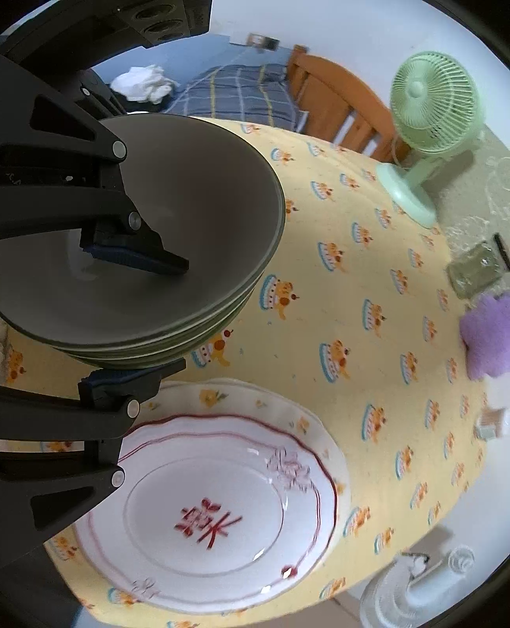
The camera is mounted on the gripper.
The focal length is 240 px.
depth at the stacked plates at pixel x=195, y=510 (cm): 12.3
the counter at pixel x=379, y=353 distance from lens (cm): 22.7
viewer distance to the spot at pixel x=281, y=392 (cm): 19.1
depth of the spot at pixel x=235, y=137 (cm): 9.8
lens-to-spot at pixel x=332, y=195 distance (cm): 29.5
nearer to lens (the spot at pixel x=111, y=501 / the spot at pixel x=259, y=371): spot at pixel x=111, y=501
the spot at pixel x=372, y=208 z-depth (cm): 31.3
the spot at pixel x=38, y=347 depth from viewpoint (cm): 15.1
